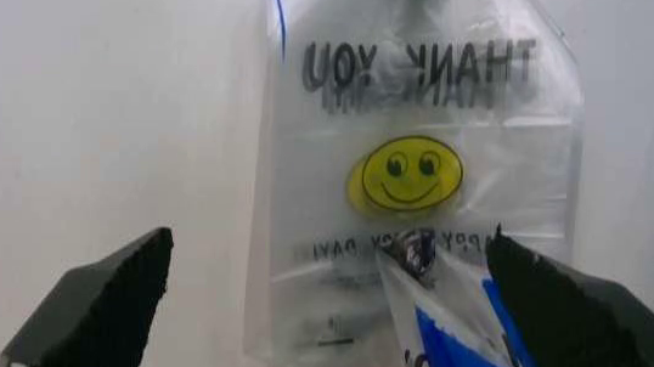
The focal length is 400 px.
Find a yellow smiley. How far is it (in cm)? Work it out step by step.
Location: (409, 175)
Opposite edges: (350, 176), (461, 172)
Apparent span = √((461 − 350)² + (176 − 172)²) = 111 px
Actual span ≈ 12.0 cm
Distance from the camera = focal length × actual span / apparent span = 400 × 12.0 / 111 = 43.2 cm
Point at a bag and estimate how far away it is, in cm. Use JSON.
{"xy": [424, 100], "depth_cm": 40.6}
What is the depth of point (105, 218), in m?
0.40
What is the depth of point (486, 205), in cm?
41.4
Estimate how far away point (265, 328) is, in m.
0.41
